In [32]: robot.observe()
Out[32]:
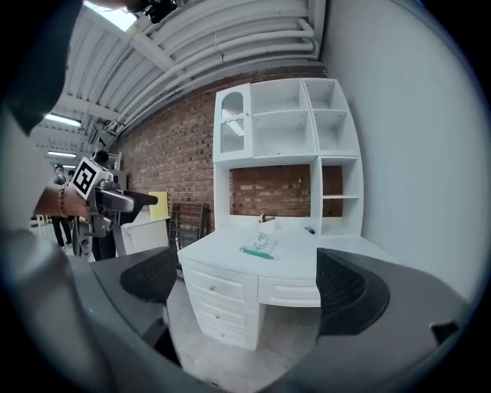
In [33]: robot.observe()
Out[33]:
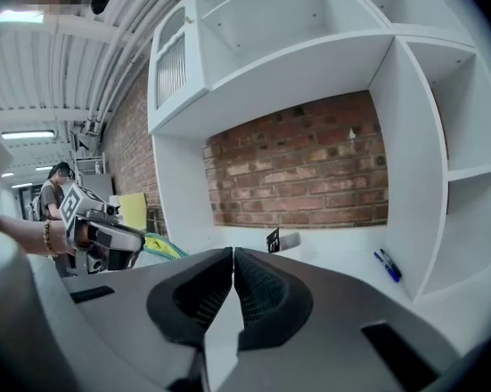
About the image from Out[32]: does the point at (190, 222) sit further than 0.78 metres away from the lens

yes

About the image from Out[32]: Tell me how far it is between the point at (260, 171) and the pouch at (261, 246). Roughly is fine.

A string stretched from the point at (260, 171) to the pouch at (261, 246) would measure 0.7 metres.

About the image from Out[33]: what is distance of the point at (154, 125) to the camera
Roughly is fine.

The estimated depth of the point at (154, 125) from the camera is 0.4 metres.

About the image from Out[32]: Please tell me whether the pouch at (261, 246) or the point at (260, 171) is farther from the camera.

Between the pouch at (261, 246) and the point at (260, 171), the one lying at greater depth is the point at (260, 171).

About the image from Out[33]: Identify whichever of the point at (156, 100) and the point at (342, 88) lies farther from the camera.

For the point at (156, 100) versus the point at (342, 88), the deeper object is the point at (156, 100).

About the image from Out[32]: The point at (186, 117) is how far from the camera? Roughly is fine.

The scene depth at the point at (186, 117) is 1.3 metres.

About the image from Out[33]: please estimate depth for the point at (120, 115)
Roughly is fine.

The camera sees the point at (120, 115) at a depth of 1.3 metres.

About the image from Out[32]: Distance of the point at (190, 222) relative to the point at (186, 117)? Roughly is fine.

The point at (190, 222) lies at a distance from the point at (186, 117) of about 1.4 metres.

